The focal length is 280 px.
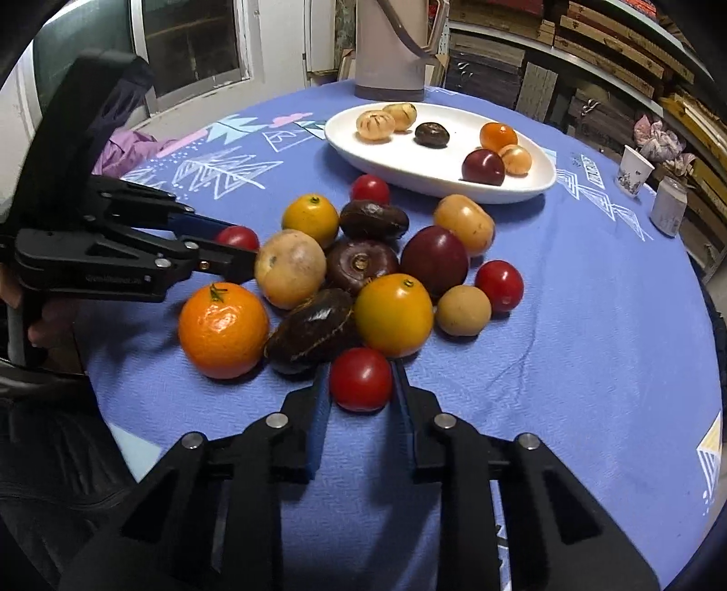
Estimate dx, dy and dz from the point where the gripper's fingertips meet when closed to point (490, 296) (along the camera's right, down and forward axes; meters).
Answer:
(0.071, -0.038, 0.011)

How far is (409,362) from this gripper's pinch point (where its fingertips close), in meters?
0.026

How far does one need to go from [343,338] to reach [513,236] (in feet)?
0.564

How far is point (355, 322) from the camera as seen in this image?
0.118 meters

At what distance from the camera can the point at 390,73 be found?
425 mm

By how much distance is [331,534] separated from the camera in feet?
0.271

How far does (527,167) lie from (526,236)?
0.106 m

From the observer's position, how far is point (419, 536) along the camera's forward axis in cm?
8.2

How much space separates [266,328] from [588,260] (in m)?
0.260

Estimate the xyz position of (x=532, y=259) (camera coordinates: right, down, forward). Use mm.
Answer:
(134, -31, 184)

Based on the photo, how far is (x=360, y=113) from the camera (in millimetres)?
307

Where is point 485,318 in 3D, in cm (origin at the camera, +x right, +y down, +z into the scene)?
(6.4, 1.0, 13.2)

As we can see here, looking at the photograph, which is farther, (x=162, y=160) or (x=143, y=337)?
(x=162, y=160)

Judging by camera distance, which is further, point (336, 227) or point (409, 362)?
point (336, 227)

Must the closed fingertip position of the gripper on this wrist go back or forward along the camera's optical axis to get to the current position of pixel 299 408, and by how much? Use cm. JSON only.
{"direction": "back", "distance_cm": 4.6}

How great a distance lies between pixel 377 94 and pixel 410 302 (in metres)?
0.554

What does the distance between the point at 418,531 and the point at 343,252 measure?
0.478 ft

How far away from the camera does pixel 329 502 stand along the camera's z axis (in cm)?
9.2

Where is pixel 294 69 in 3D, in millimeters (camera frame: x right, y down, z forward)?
(-364, -1286, 1140)

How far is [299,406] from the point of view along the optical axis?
84mm

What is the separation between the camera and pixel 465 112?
1.045ft

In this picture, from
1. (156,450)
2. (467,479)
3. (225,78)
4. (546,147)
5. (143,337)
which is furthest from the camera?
(225,78)

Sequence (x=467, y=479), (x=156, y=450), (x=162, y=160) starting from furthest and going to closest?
(x=162, y=160), (x=156, y=450), (x=467, y=479)

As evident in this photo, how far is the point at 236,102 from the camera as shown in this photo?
41.43 inches

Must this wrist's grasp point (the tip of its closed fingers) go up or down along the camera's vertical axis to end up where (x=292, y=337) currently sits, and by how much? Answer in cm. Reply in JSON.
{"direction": "up", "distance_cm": 2.1}

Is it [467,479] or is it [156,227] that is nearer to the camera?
[467,479]

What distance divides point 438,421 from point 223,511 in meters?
0.097
